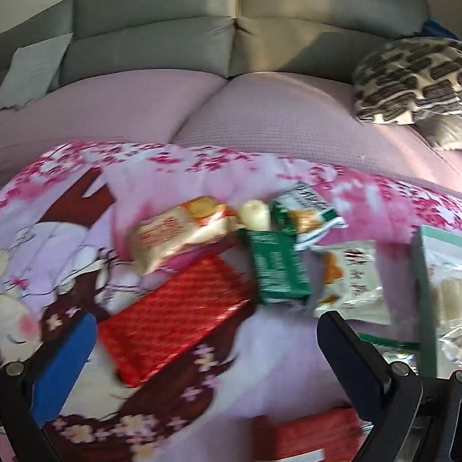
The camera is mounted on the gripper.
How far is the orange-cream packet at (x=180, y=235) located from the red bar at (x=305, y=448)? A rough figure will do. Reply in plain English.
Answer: Looks like 18 centimeters.
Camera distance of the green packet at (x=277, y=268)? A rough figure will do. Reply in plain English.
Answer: Around 19 centimeters.
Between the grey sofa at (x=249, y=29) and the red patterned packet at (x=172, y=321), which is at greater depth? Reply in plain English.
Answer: I think the grey sofa.
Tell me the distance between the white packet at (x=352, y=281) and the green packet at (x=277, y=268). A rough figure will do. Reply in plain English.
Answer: About 7 centimeters apart.
